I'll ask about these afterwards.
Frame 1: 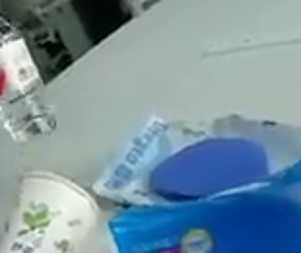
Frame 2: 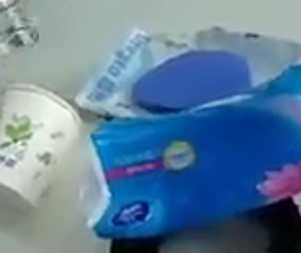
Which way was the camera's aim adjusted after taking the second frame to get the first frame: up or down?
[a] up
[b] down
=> a
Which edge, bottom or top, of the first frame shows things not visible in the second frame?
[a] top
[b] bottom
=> a
